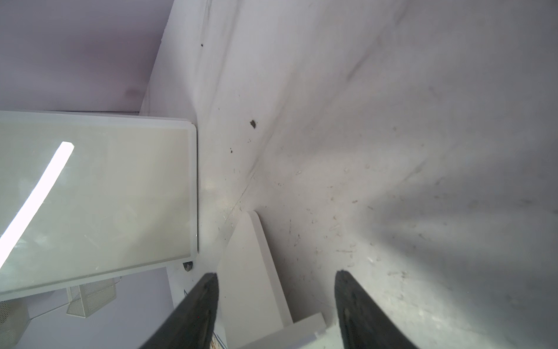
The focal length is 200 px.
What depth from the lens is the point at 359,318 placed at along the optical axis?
0.072 m

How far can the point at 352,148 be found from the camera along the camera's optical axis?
10.7 cm

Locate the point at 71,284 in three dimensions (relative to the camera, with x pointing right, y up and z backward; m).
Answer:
(-0.293, -0.145, -0.275)

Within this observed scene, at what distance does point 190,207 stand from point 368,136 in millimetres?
281

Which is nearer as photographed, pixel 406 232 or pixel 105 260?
pixel 406 232

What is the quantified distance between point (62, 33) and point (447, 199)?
503 millimetres

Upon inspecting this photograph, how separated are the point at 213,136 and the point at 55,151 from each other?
167mm

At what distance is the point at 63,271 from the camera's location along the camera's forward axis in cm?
26.3

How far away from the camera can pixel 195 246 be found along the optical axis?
33.9 centimetres

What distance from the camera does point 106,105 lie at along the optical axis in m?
0.530

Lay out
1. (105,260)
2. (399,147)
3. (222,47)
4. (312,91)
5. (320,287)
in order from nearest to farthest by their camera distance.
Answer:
(399,147), (312,91), (320,287), (222,47), (105,260)

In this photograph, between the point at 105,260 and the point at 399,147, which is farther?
the point at 105,260

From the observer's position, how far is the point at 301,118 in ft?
0.425

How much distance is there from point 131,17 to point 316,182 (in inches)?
14.69

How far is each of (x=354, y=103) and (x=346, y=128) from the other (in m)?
0.013

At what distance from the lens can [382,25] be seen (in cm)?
8.7

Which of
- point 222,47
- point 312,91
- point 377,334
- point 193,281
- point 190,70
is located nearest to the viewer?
point 377,334

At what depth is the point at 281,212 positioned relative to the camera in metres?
0.161

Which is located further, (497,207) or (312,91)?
(312,91)

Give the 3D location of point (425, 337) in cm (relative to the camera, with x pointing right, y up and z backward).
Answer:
(6.9, -7.2, -9.7)

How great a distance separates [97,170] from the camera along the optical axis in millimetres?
230

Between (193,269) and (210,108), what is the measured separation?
1.036 feet

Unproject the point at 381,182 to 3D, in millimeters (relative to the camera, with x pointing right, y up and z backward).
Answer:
(51, -4, -99)
